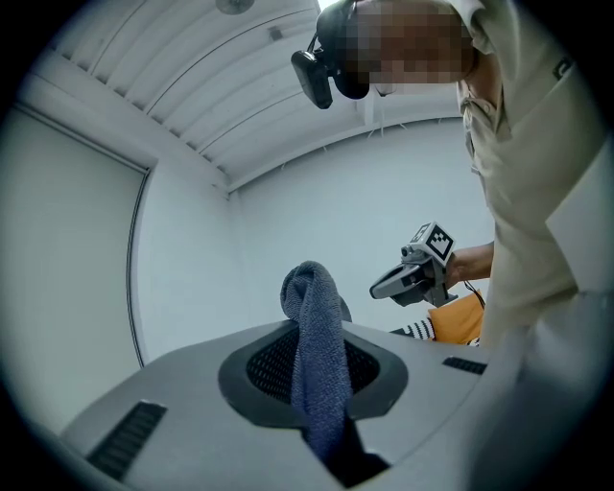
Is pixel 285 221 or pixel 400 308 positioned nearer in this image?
pixel 400 308

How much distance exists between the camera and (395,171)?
4.118ft

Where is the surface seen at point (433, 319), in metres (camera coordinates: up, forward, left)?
(-0.612, 0.905, -1.060)

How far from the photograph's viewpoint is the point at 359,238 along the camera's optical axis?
1298mm

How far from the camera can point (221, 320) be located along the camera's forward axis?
1.08m

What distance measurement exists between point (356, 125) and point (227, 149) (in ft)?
4.99

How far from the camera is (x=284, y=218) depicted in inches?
61.22

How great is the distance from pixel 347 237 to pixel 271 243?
81.5cm

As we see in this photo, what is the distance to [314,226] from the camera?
56.14 inches

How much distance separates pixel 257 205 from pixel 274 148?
74.6cm

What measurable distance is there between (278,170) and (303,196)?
53.9 cm

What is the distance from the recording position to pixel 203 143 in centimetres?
113.0

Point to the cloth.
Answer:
[317,346]

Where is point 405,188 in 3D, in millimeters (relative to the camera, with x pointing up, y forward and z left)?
(579, 1211, -975)

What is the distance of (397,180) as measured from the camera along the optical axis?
124.1 cm

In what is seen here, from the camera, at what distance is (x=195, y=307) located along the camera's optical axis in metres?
0.91

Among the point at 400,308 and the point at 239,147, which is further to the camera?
the point at 239,147
